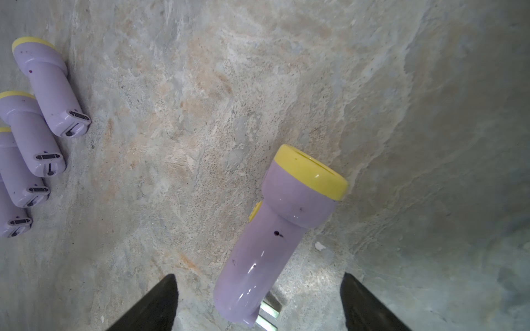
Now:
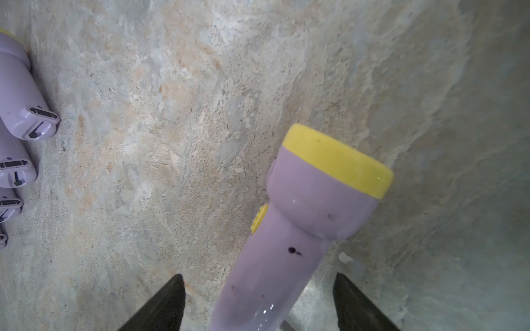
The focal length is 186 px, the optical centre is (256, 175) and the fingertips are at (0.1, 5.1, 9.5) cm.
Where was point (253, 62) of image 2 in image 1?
[257, 91]
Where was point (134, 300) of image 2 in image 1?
[148, 278]
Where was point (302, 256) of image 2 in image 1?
[284, 237]
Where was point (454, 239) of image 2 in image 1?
[397, 234]
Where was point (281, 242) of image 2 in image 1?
[269, 228]
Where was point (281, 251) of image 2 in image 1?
[268, 234]
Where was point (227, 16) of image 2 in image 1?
[239, 53]
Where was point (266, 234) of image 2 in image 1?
[259, 222]
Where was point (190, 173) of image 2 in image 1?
[202, 174]
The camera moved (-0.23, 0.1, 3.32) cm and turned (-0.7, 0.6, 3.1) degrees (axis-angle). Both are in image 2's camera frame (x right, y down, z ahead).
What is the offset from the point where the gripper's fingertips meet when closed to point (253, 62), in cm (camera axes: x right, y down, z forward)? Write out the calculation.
In image 1: (257, 91)
Lens distortion: small
With the camera's turn undone = (257, 91) rotated by (0.7, -0.6, -3.1) degrees = (250, 88)
Shift in y = 88 - 62 = 26 px
Pixels from centre = 88 - 175 = -87 px
Depth = (focal length × move down - pixels from centre × move ahead) / shift = (186 × 0.1 - (-87) × 3.32) / 26 = (18.6 - (-288.84)) / 26 = 307.44 / 26 = 11.8 cm
Right of the camera ≈ -0.2 cm
Down from the camera ≈ -6.7 cm
From the fingertips = (right, down, depth) - fingertips = (-0.2, -6.7, 11.8) - (0.1, 5.1, 9.5) = (-0.3, -11.8, 2.3) cm
Between the fingers? no
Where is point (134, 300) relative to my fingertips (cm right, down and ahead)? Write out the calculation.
In image 1: (148, 278)
Lens distortion: small
With the camera's turn undone = (148, 278) rotated by (0.7, -0.6, -3.1) degrees = (152, 281)
Shift in y = 281 - 300 = -19 px
Pixels from centre = 281 - 175 = 106 px
Depth = (focal length × move down - pixels from centre × move ahead) / shift = (186 × 0.1 - 106 × 3.32) / (-19) = (18.6 - 351.92) / (-19) = -333.32 / (-19) = 17.5 cm
Right of the camera ≈ -11.5 cm
Down from the camera ≈ 11.0 cm
From the fingertips = (right, down, depth) - fingertips = (-11.5, 11.0, 17.5) - (0.1, 5.1, 9.5) = (-11.6, 5.9, 8.0) cm
Between the fingers? no
